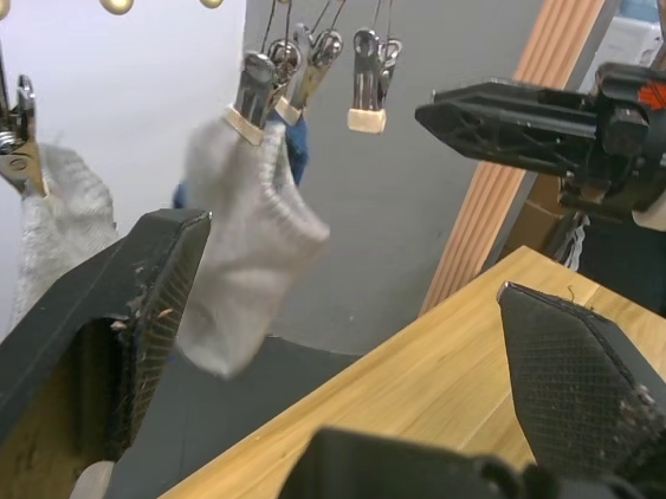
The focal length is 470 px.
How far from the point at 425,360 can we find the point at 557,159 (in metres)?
0.277

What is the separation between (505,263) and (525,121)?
0.383m

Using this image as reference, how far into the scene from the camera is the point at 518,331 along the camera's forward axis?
3.98 inches

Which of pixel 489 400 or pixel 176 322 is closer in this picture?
pixel 176 322

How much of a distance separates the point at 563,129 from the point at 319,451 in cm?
16.4

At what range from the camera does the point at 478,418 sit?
0.365m

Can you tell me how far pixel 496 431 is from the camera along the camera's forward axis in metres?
0.354

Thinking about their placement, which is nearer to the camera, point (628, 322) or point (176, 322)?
point (176, 322)

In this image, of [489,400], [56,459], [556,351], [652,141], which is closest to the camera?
[56,459]

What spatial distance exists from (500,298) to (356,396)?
30.1cm

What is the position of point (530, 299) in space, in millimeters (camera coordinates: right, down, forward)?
(42, 11, 99)

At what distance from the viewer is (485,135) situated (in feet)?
0.612

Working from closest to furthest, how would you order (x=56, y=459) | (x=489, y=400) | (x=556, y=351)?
(x=56, y=459) < (x=556, y=351) < (x=489, y=400)

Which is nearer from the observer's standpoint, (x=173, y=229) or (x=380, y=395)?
(x=173, y=229)

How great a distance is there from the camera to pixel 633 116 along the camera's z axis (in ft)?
0.531

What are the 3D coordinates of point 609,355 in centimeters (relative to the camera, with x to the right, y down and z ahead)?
(4.4, 1.7, 7.5)

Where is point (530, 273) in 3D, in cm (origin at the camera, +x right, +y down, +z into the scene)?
(22.0, 2.7, 52.1)

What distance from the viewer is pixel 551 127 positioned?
17.5cm

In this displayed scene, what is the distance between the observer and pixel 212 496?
1.059 ft

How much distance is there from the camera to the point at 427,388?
0.394 metres

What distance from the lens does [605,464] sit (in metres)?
0.071

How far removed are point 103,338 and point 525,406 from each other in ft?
0.258

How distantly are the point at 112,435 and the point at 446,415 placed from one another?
33.8cm
